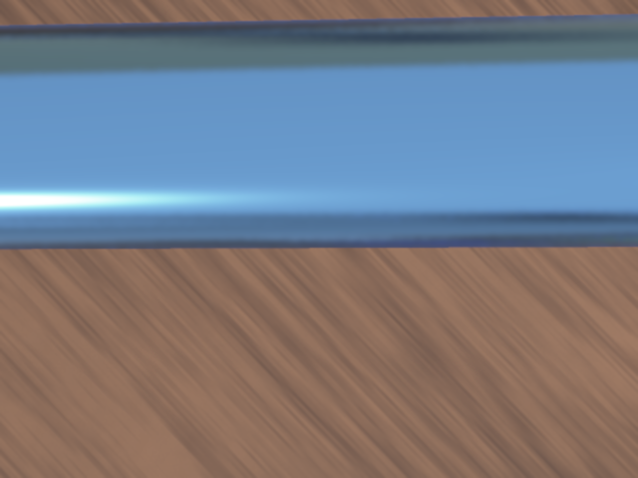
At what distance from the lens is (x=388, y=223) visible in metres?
0.635

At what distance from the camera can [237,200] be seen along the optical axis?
63.6cm

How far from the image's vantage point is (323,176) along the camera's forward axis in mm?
629

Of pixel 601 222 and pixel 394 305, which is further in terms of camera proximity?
pixel 394 305

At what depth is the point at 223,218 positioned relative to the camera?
0.640 metres

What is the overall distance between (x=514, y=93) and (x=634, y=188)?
3.7cm

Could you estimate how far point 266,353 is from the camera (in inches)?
45.49

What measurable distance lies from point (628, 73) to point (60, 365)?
1.878 feet

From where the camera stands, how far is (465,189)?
0.625m

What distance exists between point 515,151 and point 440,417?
1.782ft

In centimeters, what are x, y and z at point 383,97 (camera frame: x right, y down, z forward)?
(1.6, -3.5, 62.6)

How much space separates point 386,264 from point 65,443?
16.8cm

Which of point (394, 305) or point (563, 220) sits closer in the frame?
point (563, 220)

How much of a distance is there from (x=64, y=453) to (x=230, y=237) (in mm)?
509

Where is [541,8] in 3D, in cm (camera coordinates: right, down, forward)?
(10.5, -10.9, 120.4)

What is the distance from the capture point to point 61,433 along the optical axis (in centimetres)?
114.1

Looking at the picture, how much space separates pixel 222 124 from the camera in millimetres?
631

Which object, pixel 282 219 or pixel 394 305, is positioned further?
pixel 394 305

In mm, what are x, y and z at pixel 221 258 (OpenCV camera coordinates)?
(-45, 9, 1165)

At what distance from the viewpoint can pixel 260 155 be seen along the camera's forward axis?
0.630 m

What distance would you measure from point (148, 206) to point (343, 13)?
0.567 meters
